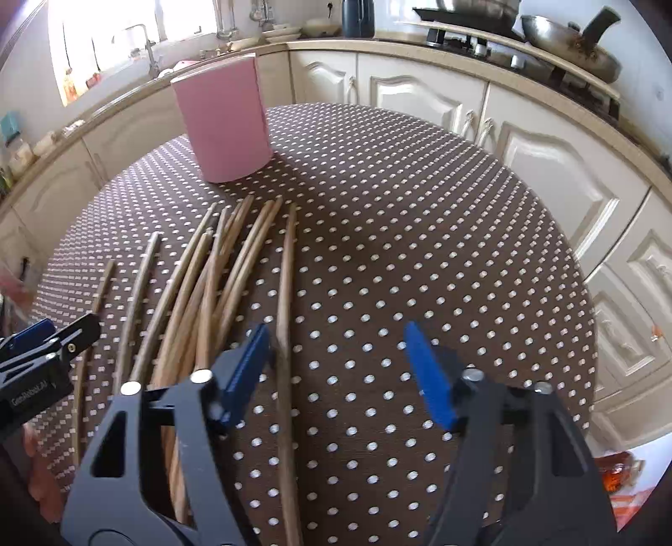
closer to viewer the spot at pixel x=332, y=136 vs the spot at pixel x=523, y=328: the spot at pixel x=523, y=328
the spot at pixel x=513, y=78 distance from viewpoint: 13.0 in
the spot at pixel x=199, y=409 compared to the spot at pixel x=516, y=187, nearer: the spot at pixel x=199, y=409
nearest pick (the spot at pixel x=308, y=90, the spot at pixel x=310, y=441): the spot at pixel x=310, y=441
